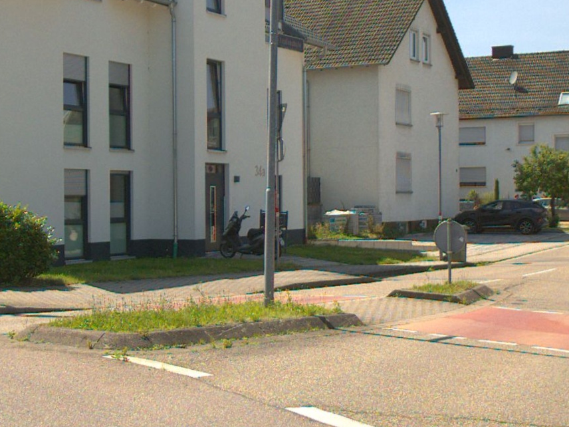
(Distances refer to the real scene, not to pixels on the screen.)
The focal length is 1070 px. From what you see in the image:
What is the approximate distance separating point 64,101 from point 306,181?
13485 mm

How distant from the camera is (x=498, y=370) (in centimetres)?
1092

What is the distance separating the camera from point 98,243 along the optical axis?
2791 cm

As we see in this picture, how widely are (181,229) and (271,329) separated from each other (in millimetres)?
16686

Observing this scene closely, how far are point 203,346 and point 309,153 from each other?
3494 cm

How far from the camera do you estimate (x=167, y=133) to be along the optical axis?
97.6 feet

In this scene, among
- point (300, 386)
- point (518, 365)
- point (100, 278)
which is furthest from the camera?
point (100, 278)

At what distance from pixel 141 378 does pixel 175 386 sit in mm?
469

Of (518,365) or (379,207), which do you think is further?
(379,207)

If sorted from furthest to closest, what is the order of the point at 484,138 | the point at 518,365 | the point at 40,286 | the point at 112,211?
1. the point at 484,138
2. the point at 112,211
3. the point at 40,286
4. the point at 518,365

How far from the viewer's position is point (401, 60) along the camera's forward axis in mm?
47265

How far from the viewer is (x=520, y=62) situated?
3144 inches

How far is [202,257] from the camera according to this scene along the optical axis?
1134 inches

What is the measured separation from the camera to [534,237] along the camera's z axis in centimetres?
4500

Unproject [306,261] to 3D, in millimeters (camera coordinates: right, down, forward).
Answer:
(575, 1232, 28969)

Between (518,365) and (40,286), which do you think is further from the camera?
(40,286)

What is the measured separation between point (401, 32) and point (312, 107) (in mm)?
4816

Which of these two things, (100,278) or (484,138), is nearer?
(100,278)

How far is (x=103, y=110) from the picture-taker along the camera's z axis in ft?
92.5

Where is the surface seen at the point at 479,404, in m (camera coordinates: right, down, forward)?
(1.58, 1.48, 8.84)

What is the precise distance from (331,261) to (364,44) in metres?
18.3

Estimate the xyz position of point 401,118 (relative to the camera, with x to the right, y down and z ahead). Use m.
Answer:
(5.10, -3.98, 47.31)

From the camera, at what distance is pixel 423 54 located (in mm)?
50244
